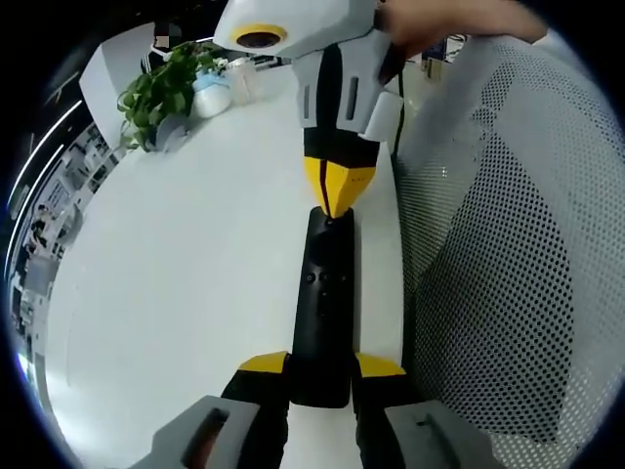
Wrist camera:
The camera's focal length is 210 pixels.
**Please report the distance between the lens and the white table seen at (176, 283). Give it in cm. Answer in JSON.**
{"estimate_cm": 16.6}

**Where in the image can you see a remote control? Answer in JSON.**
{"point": [321, 303]}

